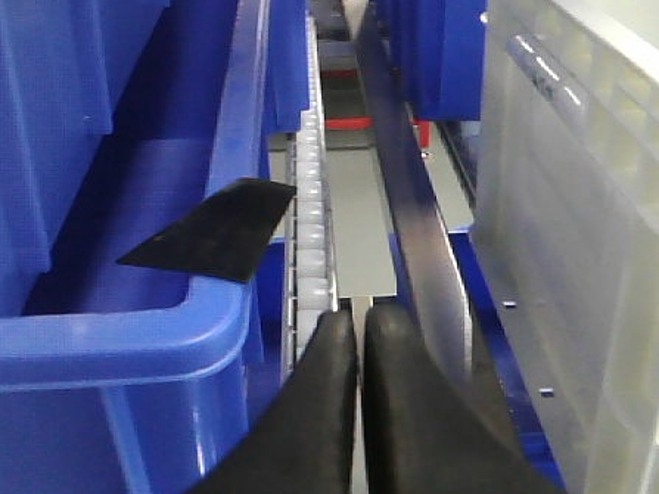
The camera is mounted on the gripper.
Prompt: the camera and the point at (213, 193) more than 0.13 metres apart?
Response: yes

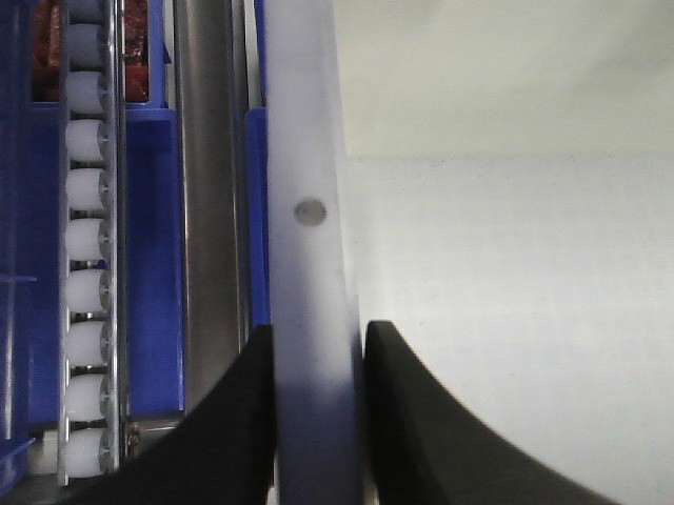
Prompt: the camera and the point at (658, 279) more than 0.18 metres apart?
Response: yes

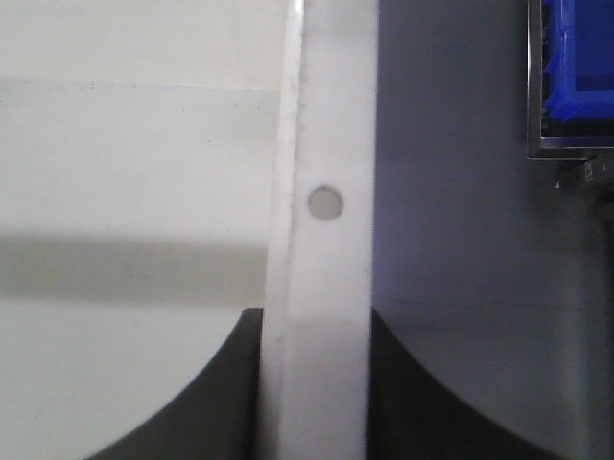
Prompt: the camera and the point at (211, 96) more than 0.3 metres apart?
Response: yes

